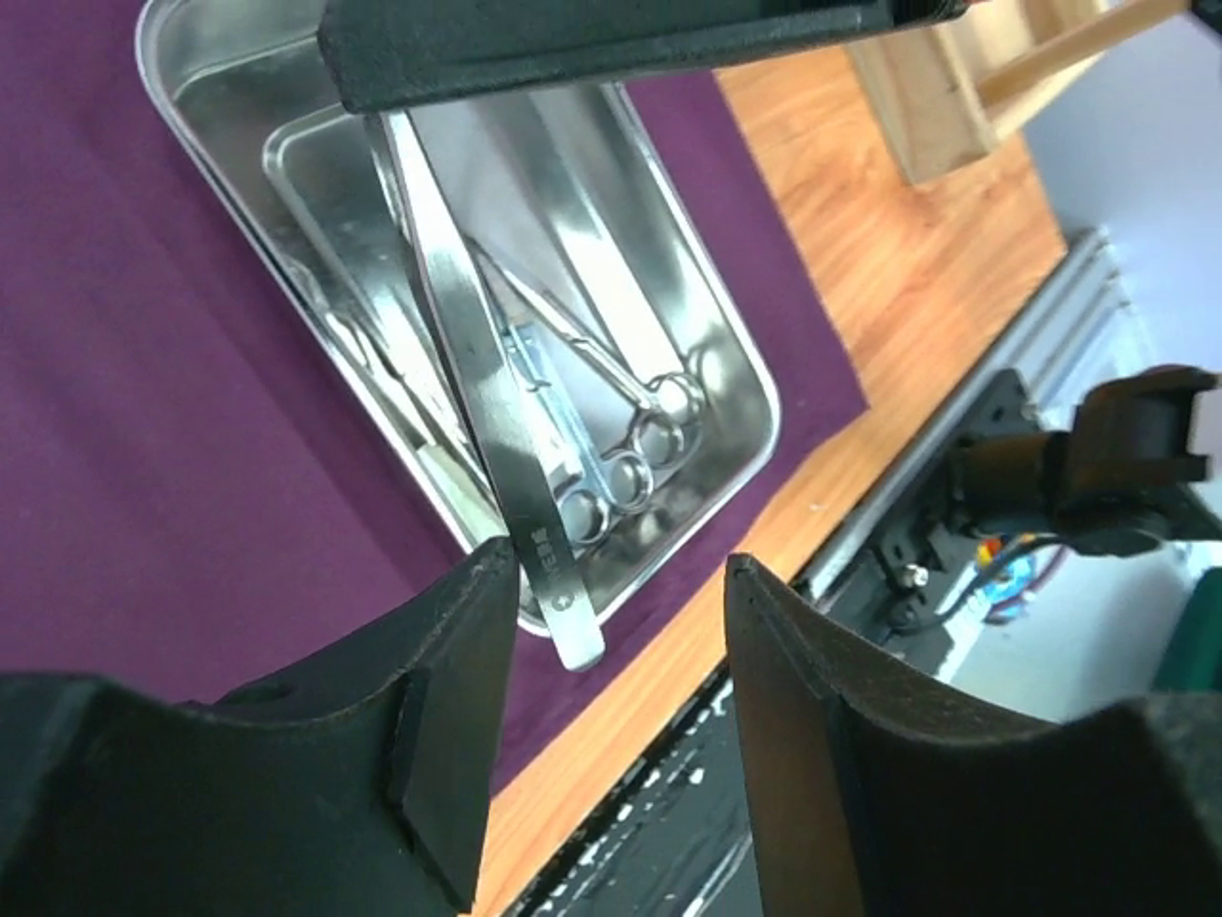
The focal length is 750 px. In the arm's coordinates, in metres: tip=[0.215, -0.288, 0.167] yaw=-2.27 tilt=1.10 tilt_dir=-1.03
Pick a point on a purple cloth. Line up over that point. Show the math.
Purple cloth: at (210, 514)
Going straight down, the gripper lands at: (396, 555)
Error right in the picture ≈ -0.063 m
Error up in the picture ≈ 0.011 m
Picture right, in the arm's axes = (cos(yaw), sin(yaw)) = (cos(-2.27), sin(-2.27)) = (-0.644, -0.765)
Picture up, in the arm's axes = (-sin(yaw), cos(yaw)) = (0.765, -0.644)
Move = error right · picture right + error up · picture up = -0.063 · (-0.644, -0.765) + 0.011 · (0.765, -0.644) = (0.049, 0.041) m
New position = tip + move = (0.215, -0.288) + (0.049, 0.041) = (0.264, -0.247) m
Distance to move = √(0.049² + 0.041²) = 0.064 m
Lined up already (within 0.02 m)? 0.064 ≥ 0.02, so no
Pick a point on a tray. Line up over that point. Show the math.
Tray: at (235, 77)
Going straight down, the gripper lands at: (396, 555)
Error right in the picture ≈ -0.070 m
Error up in the picture ≈ 0.161 m
Picture right, in the arm's axes = (cos(yaw), sin(yaw)) = (cos(-2.27), sin(-2.27)) = (-0.644, -0.765)
Picture up, in the arm's axes = (-sin(yaw), cos(yaw)) = (0.765, -0.644)
Move = error right · picture right + error up · picture up = -0.070 · (-0.644, -0.765) + 0.161 · (0.765, -0.644) = (0.168, -0.050) m
New position = tip + move = (0.215, -0.288) + (0.168, -0.050) = (0.383, -0.338) m
Distance to move = √(0.168² + (-0.050)²) = 0.175 m
Lined up already (within 0.02 m)? 0.175 ≥ 0.02, so no
